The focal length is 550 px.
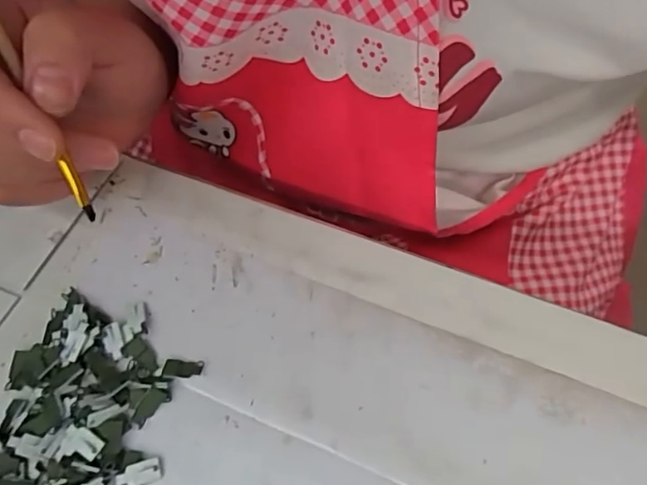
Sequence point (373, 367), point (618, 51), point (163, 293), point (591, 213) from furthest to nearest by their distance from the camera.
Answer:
1. point (591, 213)
2. point (163, 293)
3. point (373, 367)
4. point (618, 51)

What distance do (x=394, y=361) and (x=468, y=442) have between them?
1.47 inches

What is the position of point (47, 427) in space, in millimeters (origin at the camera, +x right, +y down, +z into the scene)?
(-97, 65, 217)

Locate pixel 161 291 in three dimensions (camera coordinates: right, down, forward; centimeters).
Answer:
(-6.5, 1.9, 23.7)

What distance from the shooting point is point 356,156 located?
0.25m

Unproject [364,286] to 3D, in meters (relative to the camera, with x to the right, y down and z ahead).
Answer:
(0.017, 0.017, 0.224)

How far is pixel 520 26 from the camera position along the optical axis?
0.564ft

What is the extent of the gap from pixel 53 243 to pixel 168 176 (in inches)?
2.17

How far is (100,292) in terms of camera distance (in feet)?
0.79

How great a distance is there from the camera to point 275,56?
0.24m

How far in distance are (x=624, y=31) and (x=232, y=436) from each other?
0.19 meters

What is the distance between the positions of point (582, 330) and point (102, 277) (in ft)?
0.64

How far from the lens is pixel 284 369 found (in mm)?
216

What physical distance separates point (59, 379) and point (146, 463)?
47 mm

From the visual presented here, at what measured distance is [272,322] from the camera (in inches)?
8.84

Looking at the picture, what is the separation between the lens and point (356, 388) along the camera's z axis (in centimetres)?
20.9

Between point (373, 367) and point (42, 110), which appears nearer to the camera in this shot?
point (42, 110)

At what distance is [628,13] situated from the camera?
0.518 ft

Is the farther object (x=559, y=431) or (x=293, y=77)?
(x=293, y=77)

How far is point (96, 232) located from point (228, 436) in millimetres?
109

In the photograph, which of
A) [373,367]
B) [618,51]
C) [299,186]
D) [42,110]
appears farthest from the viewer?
[299,186]

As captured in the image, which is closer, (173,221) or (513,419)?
(513,419)

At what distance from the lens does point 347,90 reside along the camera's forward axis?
0.23 metres
